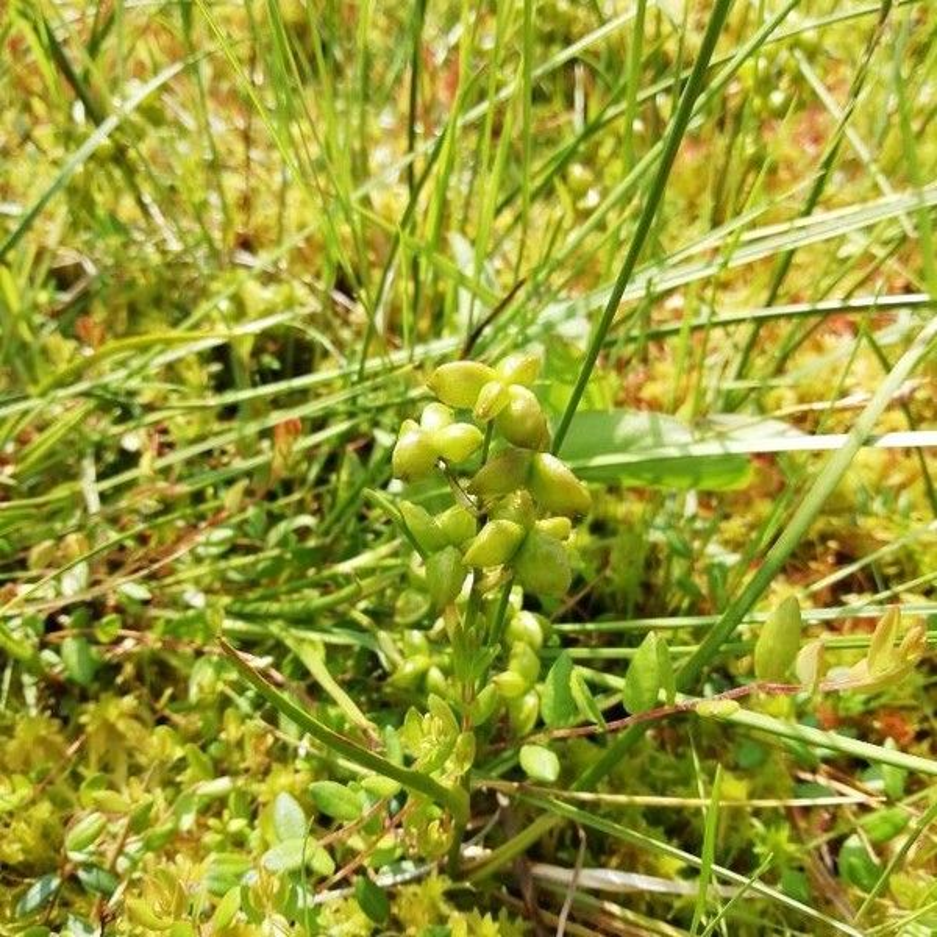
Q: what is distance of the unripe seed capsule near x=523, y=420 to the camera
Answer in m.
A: Approximately 0.149 m
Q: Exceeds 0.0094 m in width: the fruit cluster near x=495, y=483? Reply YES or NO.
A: YES
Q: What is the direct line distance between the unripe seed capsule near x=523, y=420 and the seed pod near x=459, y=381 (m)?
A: Approximately 0.008 m
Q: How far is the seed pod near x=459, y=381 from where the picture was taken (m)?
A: Approximately 0.153 m
